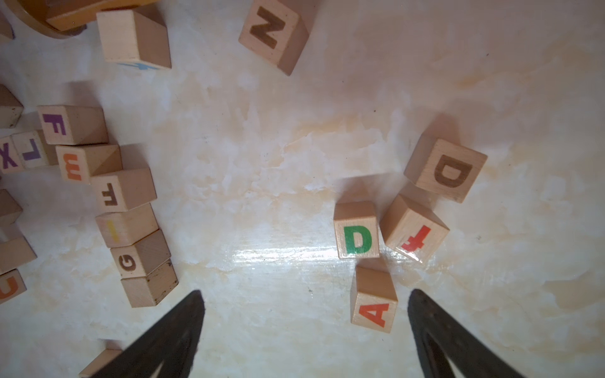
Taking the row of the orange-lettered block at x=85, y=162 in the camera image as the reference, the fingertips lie below it.
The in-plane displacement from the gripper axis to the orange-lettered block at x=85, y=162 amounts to 183 mm to the left and 24 mm up.
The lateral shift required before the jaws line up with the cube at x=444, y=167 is 83 mm to the right.
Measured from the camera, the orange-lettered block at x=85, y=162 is 176 mm away.
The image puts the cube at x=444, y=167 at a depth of 126 mm.
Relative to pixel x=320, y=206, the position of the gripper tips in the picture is lower.
